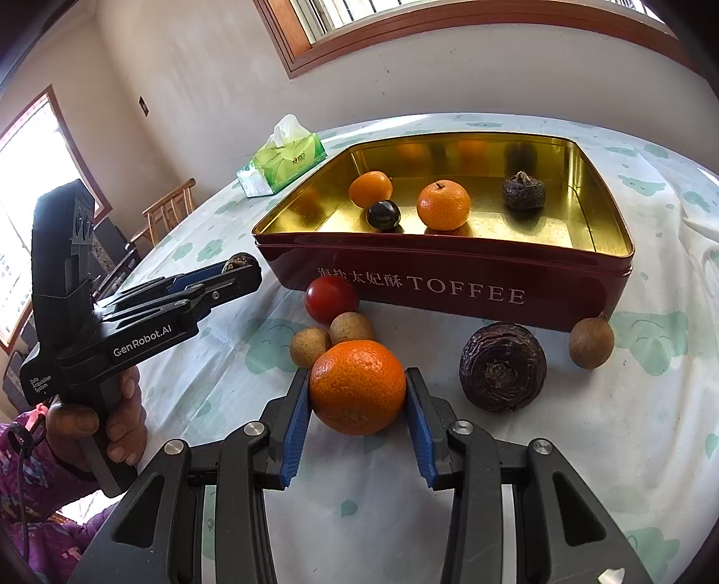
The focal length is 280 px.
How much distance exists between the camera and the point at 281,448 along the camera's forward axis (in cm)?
7.1

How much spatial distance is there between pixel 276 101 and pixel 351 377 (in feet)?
3.636

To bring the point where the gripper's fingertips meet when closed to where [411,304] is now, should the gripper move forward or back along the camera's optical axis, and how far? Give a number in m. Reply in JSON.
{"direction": "forward", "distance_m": 0.027}

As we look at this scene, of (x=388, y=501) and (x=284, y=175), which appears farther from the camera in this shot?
(x=284, y=175)

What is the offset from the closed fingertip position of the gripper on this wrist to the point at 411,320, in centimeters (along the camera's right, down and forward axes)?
(2.8, -2.8, 2.3)

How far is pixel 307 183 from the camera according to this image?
0.227m

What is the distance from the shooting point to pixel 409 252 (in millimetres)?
126

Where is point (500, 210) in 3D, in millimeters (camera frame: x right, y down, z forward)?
(115, -77, 193)

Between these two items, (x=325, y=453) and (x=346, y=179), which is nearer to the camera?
(x=325, y=453)

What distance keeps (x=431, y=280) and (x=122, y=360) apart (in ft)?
0.522

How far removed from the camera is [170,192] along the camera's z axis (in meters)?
1.010

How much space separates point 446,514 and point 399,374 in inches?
2.44

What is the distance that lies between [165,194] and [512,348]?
3.015m

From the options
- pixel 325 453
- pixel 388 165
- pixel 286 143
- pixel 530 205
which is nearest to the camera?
pixel 325 453

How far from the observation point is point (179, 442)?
64 mm

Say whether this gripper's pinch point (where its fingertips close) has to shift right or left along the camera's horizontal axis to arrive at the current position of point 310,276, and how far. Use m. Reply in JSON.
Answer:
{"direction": "left", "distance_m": 0.033}

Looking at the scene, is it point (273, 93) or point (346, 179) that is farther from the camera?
point (273, 93)

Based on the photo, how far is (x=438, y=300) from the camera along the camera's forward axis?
143 mm

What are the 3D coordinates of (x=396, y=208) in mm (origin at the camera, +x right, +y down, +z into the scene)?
(30, -76, 205)

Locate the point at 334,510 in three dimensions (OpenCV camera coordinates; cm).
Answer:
(-1.0, 8.8, 9.5)

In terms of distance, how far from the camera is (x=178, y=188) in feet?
3.265

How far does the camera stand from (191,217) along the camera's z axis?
1.713 feet

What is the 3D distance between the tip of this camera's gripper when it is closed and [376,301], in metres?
0.057

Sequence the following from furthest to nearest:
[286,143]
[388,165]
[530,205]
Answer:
[286,143], [388,165], [530,205]

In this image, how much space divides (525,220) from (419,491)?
193mm

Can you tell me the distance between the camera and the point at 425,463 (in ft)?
0.234
